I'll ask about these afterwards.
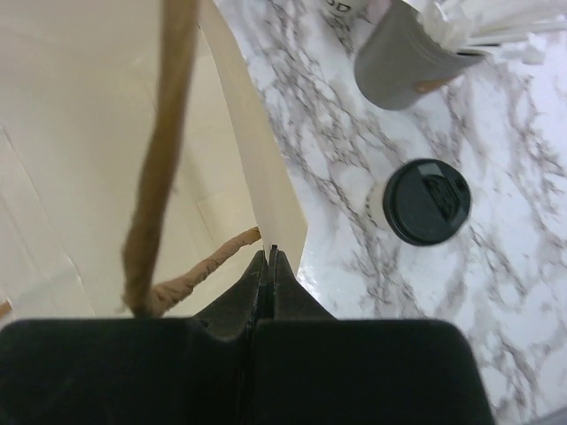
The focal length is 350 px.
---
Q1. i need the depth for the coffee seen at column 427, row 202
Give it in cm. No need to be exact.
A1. The coffee seen at column 427, row 202 sits 34 cm from the camera.

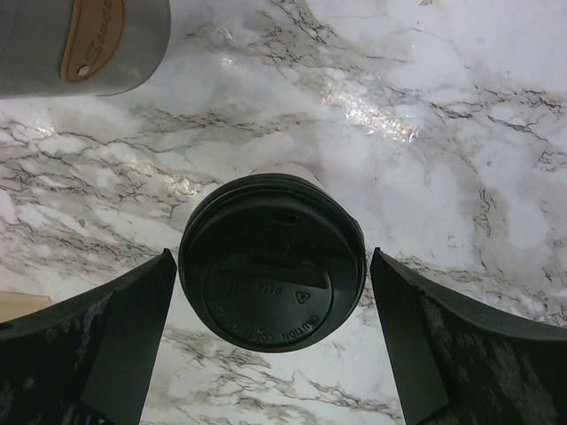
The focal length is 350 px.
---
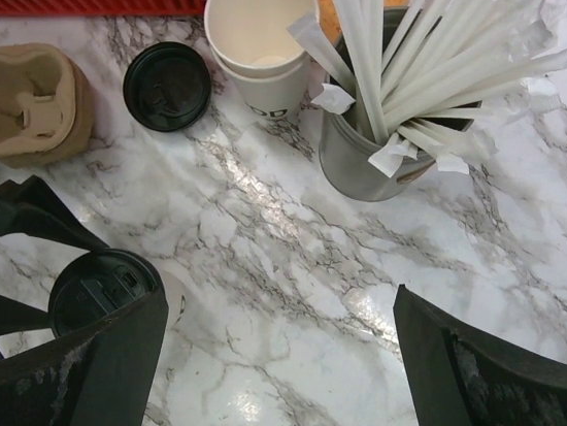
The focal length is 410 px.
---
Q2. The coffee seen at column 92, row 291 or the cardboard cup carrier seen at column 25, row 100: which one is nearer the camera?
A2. Of the two, the coffee seen at column 92, row 291 and the cardboard cup carrier seen at column 25, row 100, the one nearest the camera is the coffee.

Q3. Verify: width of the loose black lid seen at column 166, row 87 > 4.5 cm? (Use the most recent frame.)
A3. Yes

